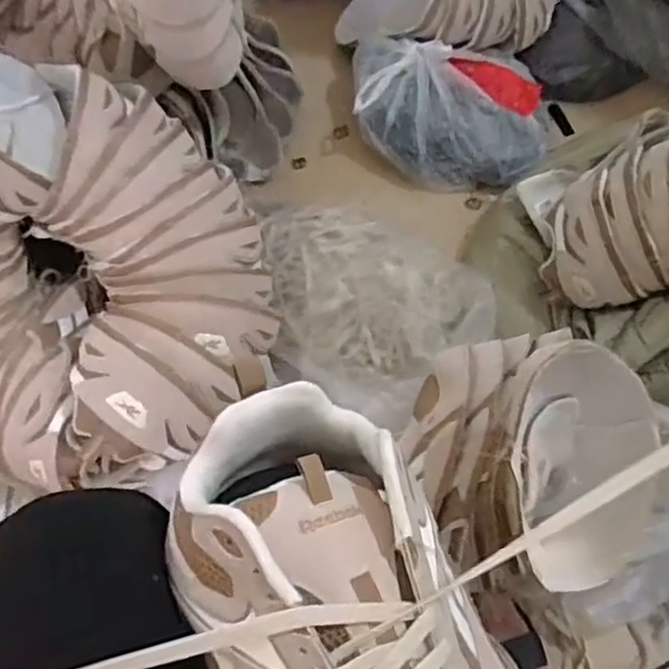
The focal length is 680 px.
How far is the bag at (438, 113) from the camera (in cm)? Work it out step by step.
Edge pixels: (353, 113), (539, 113)
True span ~ 25.4 cm
Span in pixels = 539 - 353 = 186 px
Depth = focal length * true span / span in pixels = 680 * 25.4 / 186 = 92.9 cm
